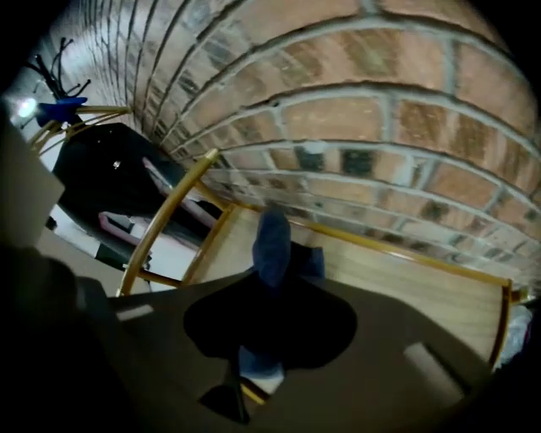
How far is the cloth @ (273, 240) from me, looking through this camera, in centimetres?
10.2 centimetres
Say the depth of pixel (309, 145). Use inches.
6.2 inches
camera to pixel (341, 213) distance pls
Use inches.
9.6 inches
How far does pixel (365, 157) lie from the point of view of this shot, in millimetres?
126 millimetres
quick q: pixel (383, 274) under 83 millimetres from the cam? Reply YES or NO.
NO
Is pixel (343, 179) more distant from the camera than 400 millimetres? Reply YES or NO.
NO
